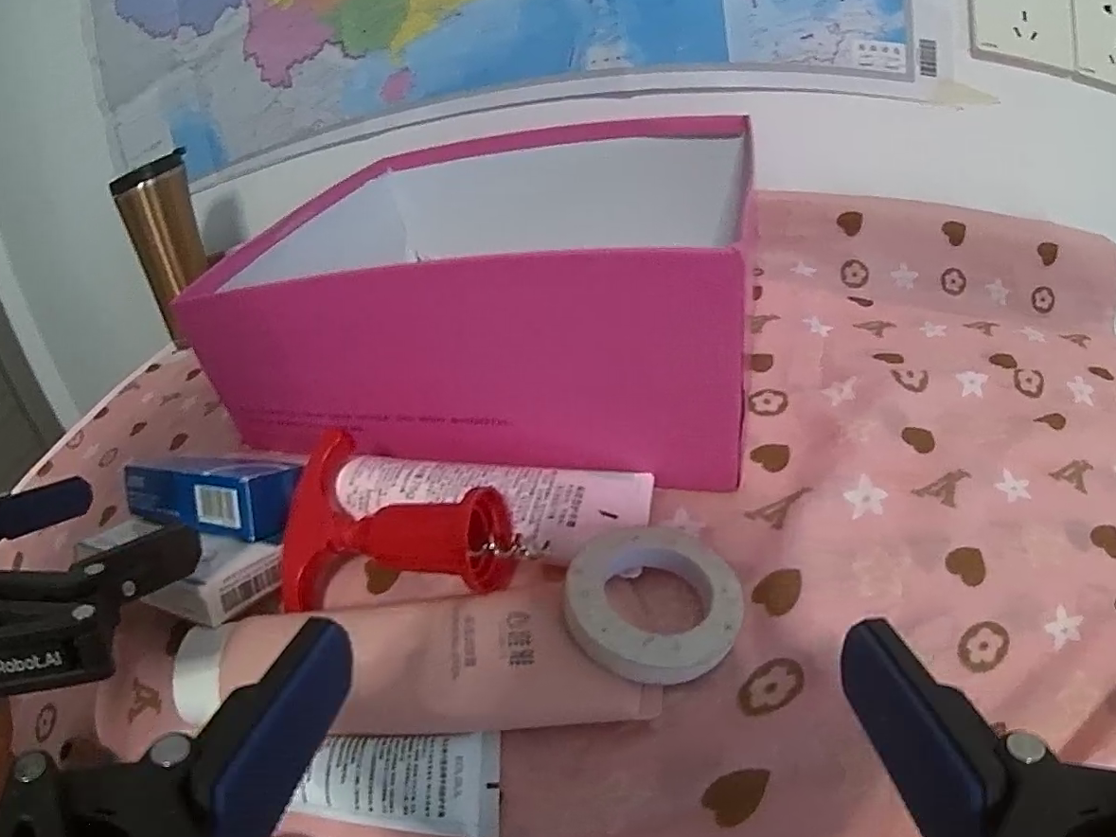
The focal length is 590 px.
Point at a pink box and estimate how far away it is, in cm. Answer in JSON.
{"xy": [529, 295], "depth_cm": 19.5}
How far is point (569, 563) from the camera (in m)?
0.209
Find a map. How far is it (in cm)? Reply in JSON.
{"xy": [266, 9], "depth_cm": 36.3}
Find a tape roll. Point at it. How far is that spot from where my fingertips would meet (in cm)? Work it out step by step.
Where the fingertips would meet: pixel (598, 622), depth ≈ 12.9 cm
Tape roll: pixel (640, 654), depth ≈ 16.6 cm
Ahead = object depth - fingertip depth = 16.6 - 12.9 = 3.7 cm
Right of the fingertips ≈ 1.3 cm
Down from the fingertips ≈ 2.1 cm
Distance = sqrt(ahead^2 + right^2 + down^2) = sqrt(3.7^2 + 1.3^2 + 2.1^2) = 4.4 cm
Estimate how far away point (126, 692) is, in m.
0.179
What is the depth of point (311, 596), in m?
0.210
